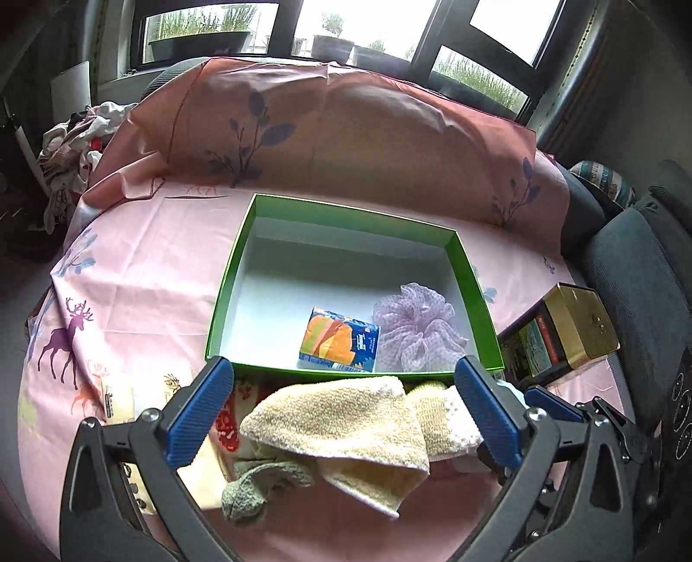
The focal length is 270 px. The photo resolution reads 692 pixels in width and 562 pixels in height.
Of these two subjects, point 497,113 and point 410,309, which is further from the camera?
point 497,113

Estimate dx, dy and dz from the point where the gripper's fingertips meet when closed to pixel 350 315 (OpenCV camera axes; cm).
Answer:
(0.4, 0.3, 17.6)

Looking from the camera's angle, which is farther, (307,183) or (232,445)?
(307,183)

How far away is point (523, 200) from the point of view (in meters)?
0.519

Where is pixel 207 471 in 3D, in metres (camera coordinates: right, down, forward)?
(-0.100, 0.135, 0.134)

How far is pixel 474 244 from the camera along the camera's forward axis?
465 millimetres

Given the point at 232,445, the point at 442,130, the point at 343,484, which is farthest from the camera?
the point at 442,130

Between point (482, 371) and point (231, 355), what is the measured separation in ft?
0.742

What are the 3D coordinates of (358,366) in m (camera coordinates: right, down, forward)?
(0.011, 0.079, 0.241)

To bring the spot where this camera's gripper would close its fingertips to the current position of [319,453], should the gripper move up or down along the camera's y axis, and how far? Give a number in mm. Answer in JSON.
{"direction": "down", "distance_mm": 70}

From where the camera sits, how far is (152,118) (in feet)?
1.009

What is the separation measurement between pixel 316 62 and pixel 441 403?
59.8cm

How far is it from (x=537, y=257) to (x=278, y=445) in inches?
26.55

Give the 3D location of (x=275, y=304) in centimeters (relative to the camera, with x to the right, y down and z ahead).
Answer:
(-8.0, 2.5, 28.8)

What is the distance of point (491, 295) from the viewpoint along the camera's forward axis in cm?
38.9

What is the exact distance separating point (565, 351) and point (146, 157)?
642 millimetres

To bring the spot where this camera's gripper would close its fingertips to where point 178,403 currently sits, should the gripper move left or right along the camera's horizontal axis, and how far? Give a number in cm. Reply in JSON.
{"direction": "left", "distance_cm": 5.7}

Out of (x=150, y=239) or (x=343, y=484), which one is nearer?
(x=343, y=484)

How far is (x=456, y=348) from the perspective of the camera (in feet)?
0.827

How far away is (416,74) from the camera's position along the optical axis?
835 millimetres

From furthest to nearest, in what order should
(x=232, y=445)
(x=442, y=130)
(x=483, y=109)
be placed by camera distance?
(x=483, y=109) → (x=442, y=130) → (x=232, y=445)

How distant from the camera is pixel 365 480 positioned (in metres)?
0.138

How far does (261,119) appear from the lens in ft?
1.251

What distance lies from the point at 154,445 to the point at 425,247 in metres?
0.372

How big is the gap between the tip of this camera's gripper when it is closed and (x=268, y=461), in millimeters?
97

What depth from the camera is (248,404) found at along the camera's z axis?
0.602 ft

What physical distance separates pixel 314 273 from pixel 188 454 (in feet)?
0.908
